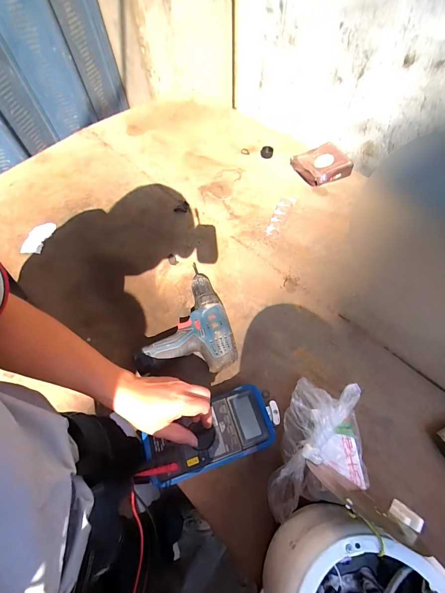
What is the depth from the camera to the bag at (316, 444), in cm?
43.1
